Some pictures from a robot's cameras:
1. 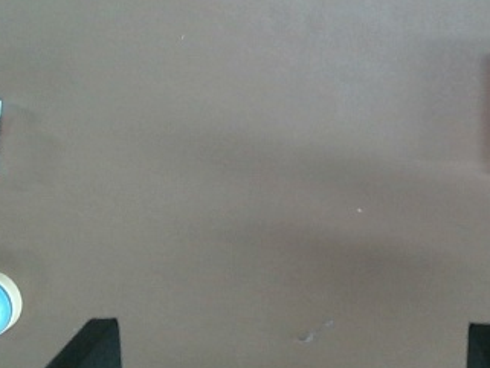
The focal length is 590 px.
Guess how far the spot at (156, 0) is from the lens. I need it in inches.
21.6 inches

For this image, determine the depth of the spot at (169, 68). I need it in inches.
21.9 inches

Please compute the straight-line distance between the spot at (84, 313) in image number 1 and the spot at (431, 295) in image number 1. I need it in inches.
13.3 inches

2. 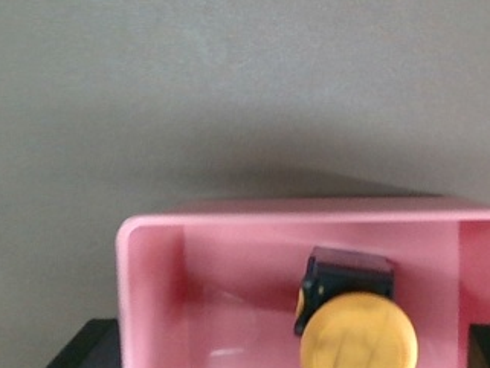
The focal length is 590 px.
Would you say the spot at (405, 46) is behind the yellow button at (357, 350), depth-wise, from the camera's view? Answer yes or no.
yes

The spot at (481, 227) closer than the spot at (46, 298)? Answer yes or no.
yes

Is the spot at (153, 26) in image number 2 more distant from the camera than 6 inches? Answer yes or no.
yes

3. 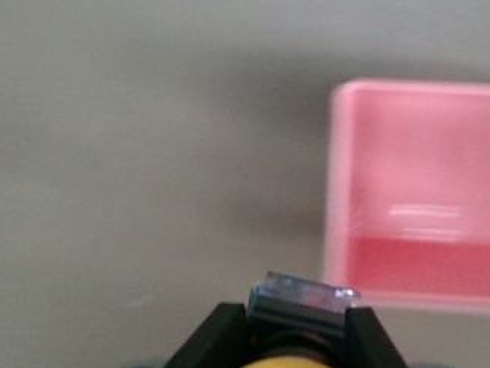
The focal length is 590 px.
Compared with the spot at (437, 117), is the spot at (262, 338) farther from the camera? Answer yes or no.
no

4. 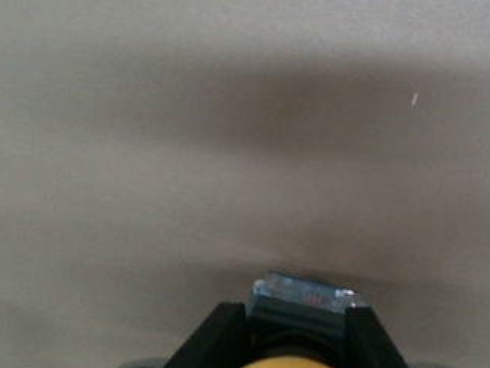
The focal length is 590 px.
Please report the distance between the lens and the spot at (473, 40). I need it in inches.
7.0 inches

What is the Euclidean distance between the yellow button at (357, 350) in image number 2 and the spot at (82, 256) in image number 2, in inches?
5.6 inches

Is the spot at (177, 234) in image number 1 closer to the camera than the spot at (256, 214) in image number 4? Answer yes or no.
no

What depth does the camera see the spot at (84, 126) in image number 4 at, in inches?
8.4 inches

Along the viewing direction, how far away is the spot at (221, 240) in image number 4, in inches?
8.4 inches

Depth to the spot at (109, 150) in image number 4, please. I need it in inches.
8.4 inches

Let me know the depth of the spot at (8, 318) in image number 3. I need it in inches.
16.3 inches

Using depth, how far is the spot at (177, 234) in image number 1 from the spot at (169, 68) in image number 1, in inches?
6.2 inches

